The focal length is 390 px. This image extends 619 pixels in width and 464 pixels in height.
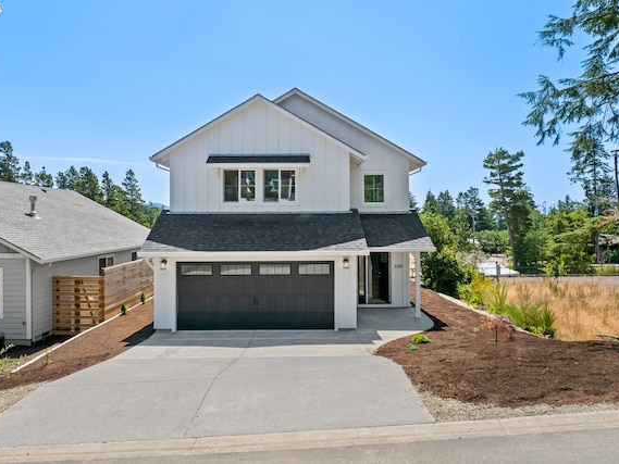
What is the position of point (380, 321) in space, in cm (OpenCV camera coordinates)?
(236, 298, 1320)

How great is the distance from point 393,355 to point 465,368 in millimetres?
1784

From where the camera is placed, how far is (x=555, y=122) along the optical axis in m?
10.7

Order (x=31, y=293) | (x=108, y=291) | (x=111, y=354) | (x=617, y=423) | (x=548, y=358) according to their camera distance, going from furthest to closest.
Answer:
1. (x=108, y=291)
2. (x=31, y=293)
3. (x=111, y=354)
4. (x=548, y=358)
5. (x=617, y=423)

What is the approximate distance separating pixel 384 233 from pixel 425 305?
12.1 ft

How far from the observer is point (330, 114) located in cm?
1649

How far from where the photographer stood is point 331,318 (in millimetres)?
12255

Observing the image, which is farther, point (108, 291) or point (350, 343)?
point (108, 291)

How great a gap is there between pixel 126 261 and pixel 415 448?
1810cm

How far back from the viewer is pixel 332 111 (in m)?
16.3

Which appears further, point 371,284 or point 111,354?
point 371,284

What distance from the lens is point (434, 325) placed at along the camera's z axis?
12.3m

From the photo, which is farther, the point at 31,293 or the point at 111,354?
the point at 31,293

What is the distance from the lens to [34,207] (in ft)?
50.4

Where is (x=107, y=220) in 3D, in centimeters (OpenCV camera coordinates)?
(-1146, -69, 2193)

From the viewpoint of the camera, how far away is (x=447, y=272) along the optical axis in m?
19.3

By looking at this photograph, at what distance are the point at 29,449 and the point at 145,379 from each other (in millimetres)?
2589

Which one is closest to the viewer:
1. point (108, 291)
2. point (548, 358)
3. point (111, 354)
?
point (548, 358)

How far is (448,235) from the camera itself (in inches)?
831

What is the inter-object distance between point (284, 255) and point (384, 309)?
560cm

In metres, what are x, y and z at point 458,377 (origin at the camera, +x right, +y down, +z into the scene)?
(2.69, 2.64, 7.17)

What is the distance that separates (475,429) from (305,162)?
32.2 feet

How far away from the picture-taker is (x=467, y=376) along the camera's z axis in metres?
7.19
